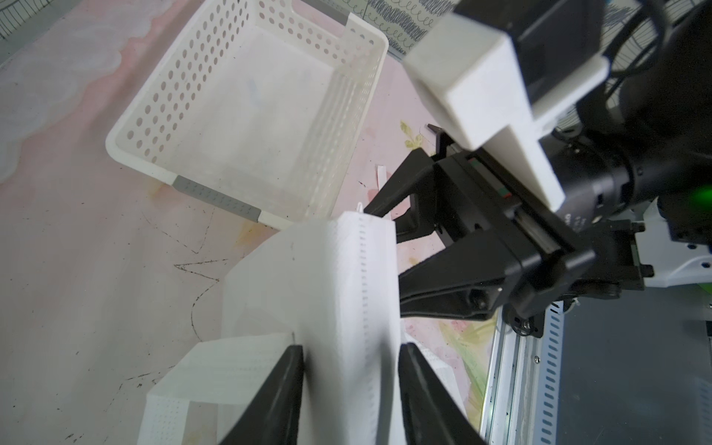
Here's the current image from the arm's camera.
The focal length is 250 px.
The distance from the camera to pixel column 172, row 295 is 27.6cm.
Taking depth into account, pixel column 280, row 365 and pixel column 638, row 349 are 68.4cm apart.
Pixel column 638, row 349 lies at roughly 45.3cm from the camera.
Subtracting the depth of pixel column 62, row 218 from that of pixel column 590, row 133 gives -12.8cm.
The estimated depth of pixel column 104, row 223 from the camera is 27.4cm.
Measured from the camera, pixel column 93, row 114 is 29.6cm away.
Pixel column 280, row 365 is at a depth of 8.2cm.
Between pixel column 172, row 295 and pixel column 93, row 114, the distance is 22.5cm.
